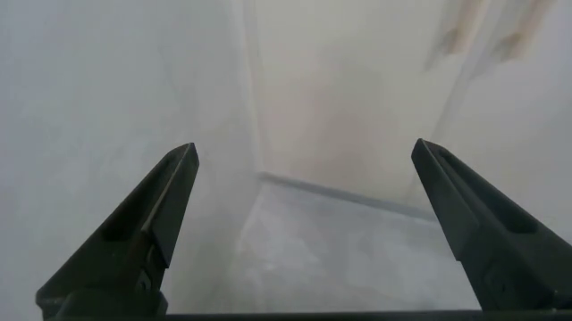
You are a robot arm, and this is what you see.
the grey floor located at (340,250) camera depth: 801 millimeters
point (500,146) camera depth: 561 millimeters
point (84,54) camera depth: 291 millimeters
